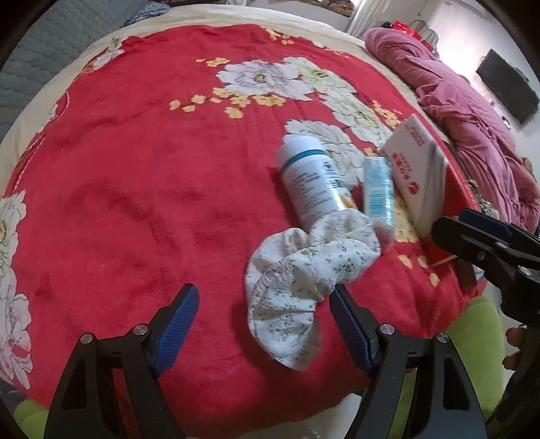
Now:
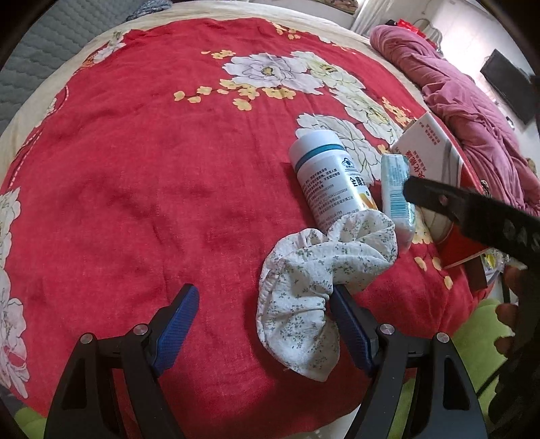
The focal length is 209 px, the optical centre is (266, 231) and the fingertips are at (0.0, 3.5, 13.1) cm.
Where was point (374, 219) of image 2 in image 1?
[354, 217]
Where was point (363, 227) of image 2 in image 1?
[345, 225]
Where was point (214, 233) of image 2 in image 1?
[204, 232]
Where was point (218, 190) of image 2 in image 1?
[209, 193]
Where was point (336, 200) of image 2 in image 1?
[316, 201]
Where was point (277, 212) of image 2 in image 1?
[263, 212]
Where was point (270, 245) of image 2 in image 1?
[256, 244]
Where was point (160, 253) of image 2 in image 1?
[157, 250]
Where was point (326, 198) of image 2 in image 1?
[307, 199]
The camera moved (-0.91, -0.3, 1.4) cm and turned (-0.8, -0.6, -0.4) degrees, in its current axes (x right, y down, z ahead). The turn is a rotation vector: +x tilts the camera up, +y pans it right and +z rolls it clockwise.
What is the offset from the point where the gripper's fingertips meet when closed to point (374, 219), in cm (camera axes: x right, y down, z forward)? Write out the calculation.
In image 1: (354, 217)
Lens distortion: too large to triangulate
Estimated depth: about 11.5 cm
Right of the camera: about 6.6 cm
Down from the camera: about -0.7 cm
Offset = (right, down, depth) - fingertips = (6.6, -0.7, 11.5) - (0.0, 3.5, 13.1) = (6.6, -4.2, -1.6) cm
If I closed now, would that point be between the fingertips? no
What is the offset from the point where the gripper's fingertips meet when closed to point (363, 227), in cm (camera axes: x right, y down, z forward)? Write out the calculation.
In image 1: (345, 225)
Lens distortion: too large to triangulate
Estimated depth: about 11.6 cm
Right of the camera: about 5.9 cm
Down from the camera: about -0.3 cm
Offset = (right, down, depth) - fingertips = (5.9, -0.3, 11.6) - (0.0, 3.5, 13.1) = (5.9, -3.8, -1.5) cm
If I closed now, would that point be between the fingertips? no
